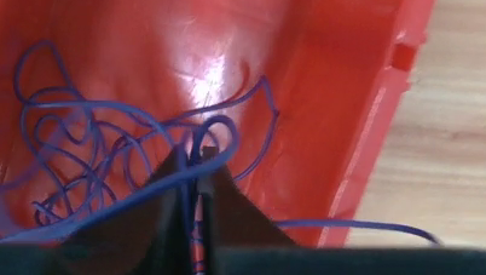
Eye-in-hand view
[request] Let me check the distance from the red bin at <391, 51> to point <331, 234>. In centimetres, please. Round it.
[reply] 5cm.
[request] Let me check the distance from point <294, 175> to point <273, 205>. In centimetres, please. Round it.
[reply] 2cm.
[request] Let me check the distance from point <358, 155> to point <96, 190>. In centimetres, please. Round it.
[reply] 11cm.
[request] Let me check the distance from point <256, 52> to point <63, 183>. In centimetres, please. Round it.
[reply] 9cm.
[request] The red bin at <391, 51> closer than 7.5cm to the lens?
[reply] No.
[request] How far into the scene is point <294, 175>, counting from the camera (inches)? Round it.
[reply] 7in.
